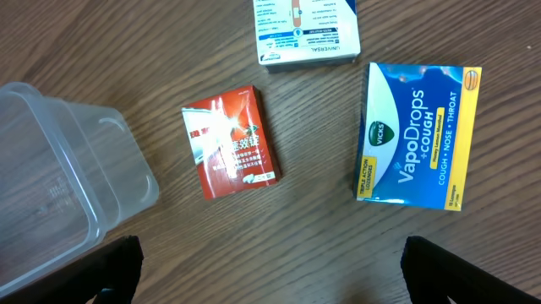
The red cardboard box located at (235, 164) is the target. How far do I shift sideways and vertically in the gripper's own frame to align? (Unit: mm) left: 29; down: 39
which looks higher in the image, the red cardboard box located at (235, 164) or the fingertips the red cardboard box located at (235, 164)
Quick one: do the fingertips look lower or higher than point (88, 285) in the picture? higher
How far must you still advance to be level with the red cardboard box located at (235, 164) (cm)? 14.1
